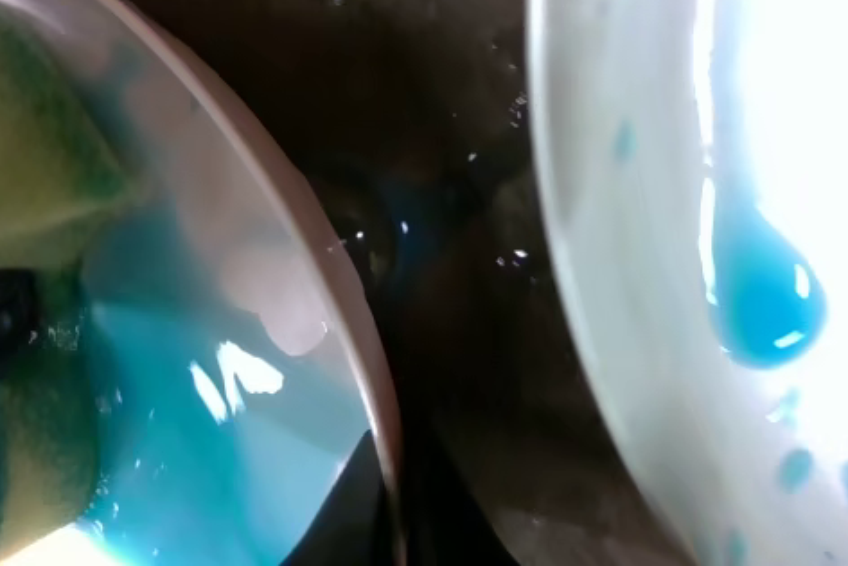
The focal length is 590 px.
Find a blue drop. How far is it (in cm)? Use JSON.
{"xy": [762, 288], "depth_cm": 6.8}
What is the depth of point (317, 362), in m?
0.098
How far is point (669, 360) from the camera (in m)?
0.076
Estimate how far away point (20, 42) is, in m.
0.102
